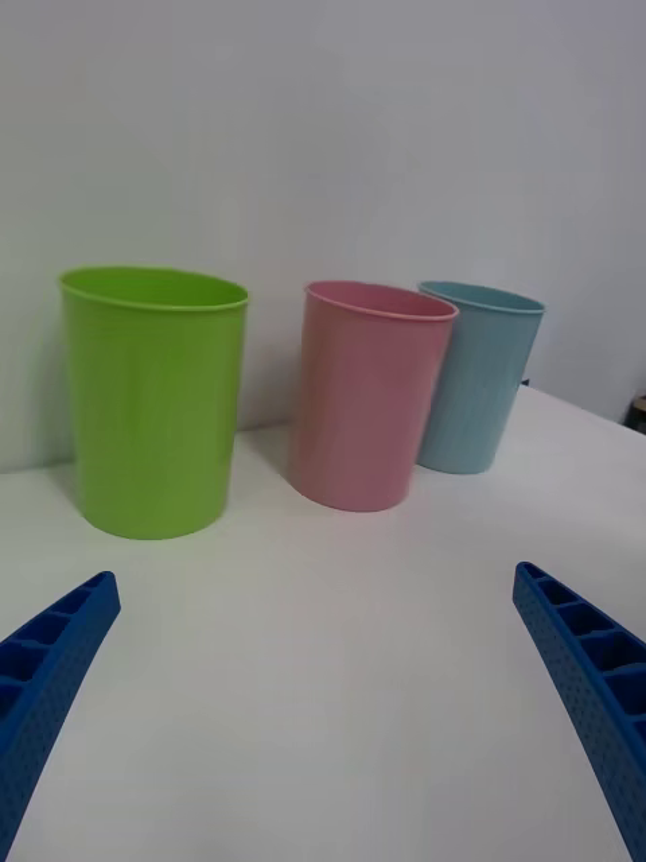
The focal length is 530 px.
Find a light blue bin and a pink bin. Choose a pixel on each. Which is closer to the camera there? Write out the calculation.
Light blue bin: pixel (474, 384), depth ≈ 64.4 cm
Pink bin: pixel (362, 398), depth ≈ 53.1 cm
Compare the depths: 53.1 < 64.4
Closer: pink bin
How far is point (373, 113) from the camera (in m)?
0.630
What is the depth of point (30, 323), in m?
0.514
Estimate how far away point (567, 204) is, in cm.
92.8
